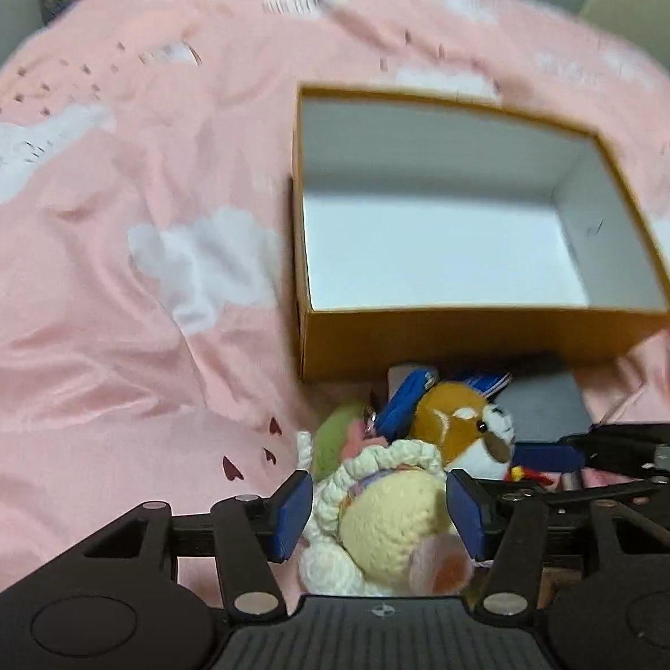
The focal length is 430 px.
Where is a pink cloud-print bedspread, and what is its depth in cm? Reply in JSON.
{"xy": [110, 342], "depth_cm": 22.8}
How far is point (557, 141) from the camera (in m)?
0.349
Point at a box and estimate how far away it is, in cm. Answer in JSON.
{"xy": [457, 231], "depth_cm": 39.8}
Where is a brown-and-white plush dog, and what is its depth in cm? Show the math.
Location: (472, 434)
Endpoints: (421, 401), (509, 465)
Size in pixels = sqrt((509 - 421)^2 + (465 - 401)^2) = 109 px
Real size: about 5.7 cm
Depth = focal length * real size / size in pixels = 430 * 5.7 / 109 = 22.5 cm
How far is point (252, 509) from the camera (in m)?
0.098
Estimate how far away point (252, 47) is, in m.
0.424
